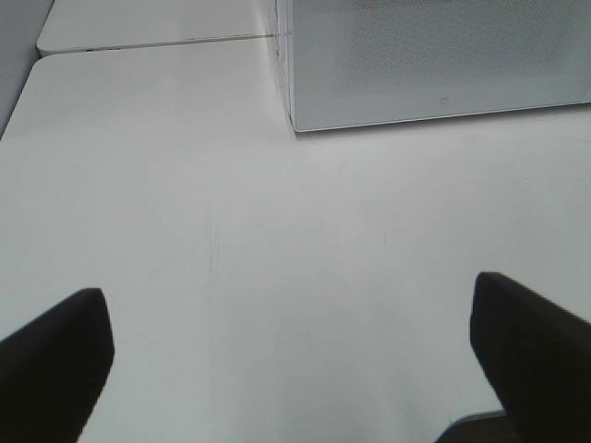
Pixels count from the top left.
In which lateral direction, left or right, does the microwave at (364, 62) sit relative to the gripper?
Right.
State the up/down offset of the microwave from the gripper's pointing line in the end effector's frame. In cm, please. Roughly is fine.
Up 4 cm.
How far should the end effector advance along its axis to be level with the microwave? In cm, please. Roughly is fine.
39 cm.
